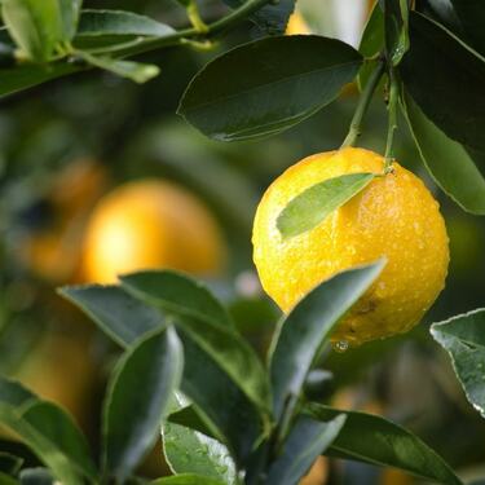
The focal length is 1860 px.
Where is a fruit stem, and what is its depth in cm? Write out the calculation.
Position in the image: (391, 119)
Endpoints: (388, 172), (395, 71)
Size in the image = sqrt((395 - 388)^2 + (172 - 71)^2) = 101 px
Real size: about 3.5 cm
Depth = focal length * real size / size in the image = 1860 * 3.5 / 101 = 64.5 cm
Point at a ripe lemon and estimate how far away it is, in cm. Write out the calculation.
Position in the image: (356, 243)
Endpoints: (260, 204), (444, 280)
Size in the image = sqrt((444 - 260)^2 + (280 - 204)^2) = 199 px
Real size: about 6.8 cm
Depth = focal length * real size / size in the image = 1860 * 6.8 / 199 = 63.6 cm
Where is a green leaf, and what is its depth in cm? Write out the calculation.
Position in the image: (195, 364)
Endpoints: (82, 286), (258, 433)
Size in the image = sqrt((258 - 82)^2 + (433 - 286)^2) = 229 px
Real size: about 7.2 cm
Depth = focal length * real size / size in the image = 1860 * 7.2 / 229 = 58.5 cm
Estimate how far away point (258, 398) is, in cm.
57.5
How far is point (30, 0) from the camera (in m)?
0.59
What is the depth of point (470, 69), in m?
0.64
